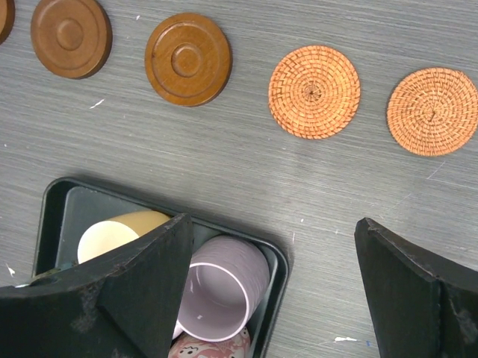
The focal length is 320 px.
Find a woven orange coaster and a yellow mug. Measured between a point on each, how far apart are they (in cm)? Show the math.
Woven orange coaster: at (434, 108), depth ≈ 35.8 cm
Yellow mug: at (122, 229), depth ≈ 32.9 cm
Difference in the image plane ≈ 35.8 cm
Depth difference = 35.8 - 32.9 = 2.9 cm
Distance = √(difference in the image plane² + depth difference²) = √(35.8² + 2.9²) = 35.9 cm
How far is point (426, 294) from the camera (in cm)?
7.8
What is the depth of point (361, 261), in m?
0.137
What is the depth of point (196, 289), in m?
0.396
